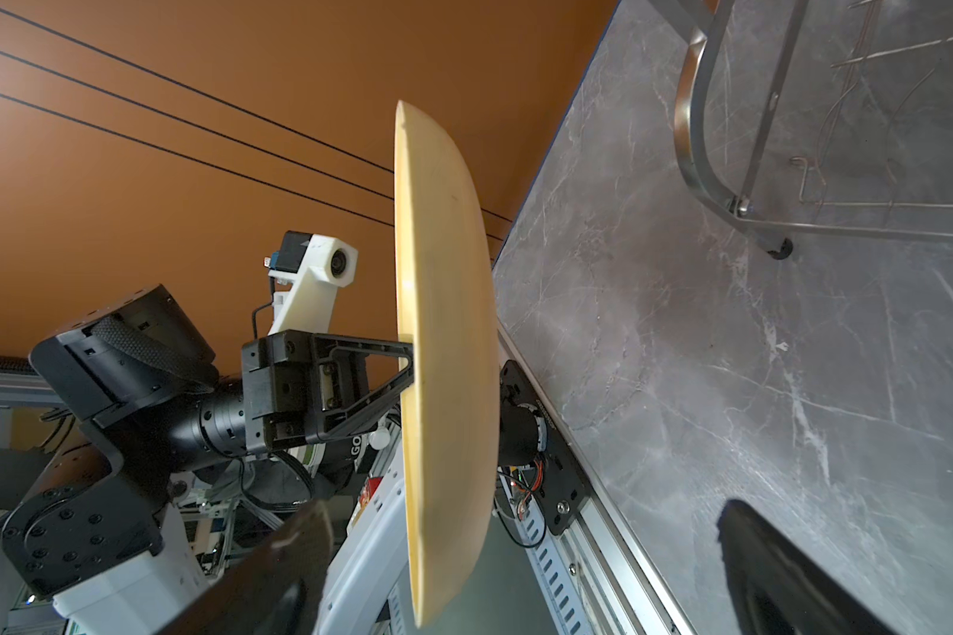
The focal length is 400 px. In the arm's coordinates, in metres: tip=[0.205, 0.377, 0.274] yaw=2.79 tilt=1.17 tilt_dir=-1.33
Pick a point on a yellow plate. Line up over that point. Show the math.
Yellow plate: at (448, 320)
Where the gripper would land: (857, 490)
Offset right in the image ≈ -0.007 m
Offset up in the image ≈ 0.045 m
Image right, in the arm's axes = (cos(yaw), sin(yaw)) = (cos(2.79), sin(2.79)) = (-0.939, 0.344)
Image up, in the arm's axes = (-sin(yaw), cos(yaw)) = (-0.344, -0.939)
Move = offset right × image right + offset up × image up = -0.007 × (-0.939, 0.344) + 0.045 × (-0.344, -0.939) = (-0.009, -0.045) m
Goal = tip + move = (0.205, 0.377) + (-0.009, -0.045) = (0.196, 0.332) m
Distance to move = √((-0.009)² + (-0.045)²) = 0.046 m
Already lined up (within 0.02 m)? 0.046 ≥ 0.02, so no
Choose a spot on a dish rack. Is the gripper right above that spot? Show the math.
Dish rack: at (917, 118)
Where the gripper would land: (857, 490)
Offset right in the image ≈ 0.090 m
Offset up in the image ≈ 0.205 m
Image right, in the arm's axes = (cos(yaw), sin(yaw)) = (cos(2.79), sin(2.79)) = (-0.939, 0.344)
Image up, in the arm's axes = (-sin(yaw), cos(yaw)) = (-0.344, -0.939)
Move = offset right × image right + offset up × image up = 0.090 × (-0.939, 0.344) + 0.205 × (-0.344, -0.939) = (-0.155, -0.162) m
Goal = tip + move = (0.205, 0.377) + (-0.155, -0.162) = (0.050, 0.215) m
Distance to move = √((-0.155)² + (-0.162)²) = 0.224 m
Lined up (within 0.02 m)? 0.224 ≥ 0.02, so no
